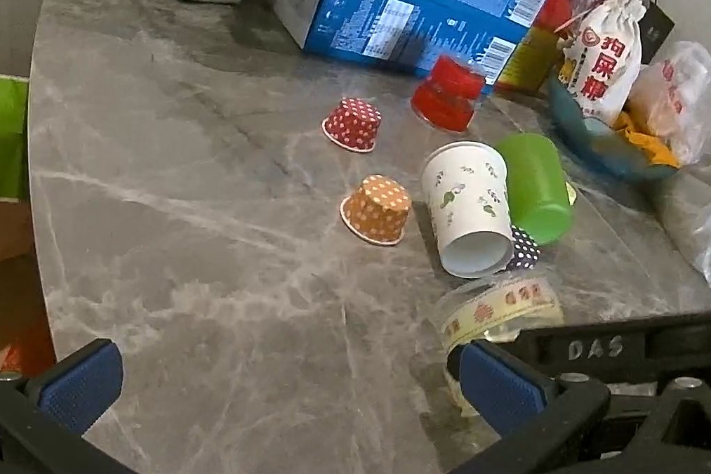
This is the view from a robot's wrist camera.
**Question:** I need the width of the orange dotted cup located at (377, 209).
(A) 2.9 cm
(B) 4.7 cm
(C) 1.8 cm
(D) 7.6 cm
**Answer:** (B)

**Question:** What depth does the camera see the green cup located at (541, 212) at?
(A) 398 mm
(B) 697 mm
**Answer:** (A)

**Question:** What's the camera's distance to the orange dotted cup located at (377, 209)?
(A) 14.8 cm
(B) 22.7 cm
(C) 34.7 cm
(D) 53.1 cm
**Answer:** (C)

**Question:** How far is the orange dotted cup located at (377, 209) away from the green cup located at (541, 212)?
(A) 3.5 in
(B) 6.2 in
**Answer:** (B)

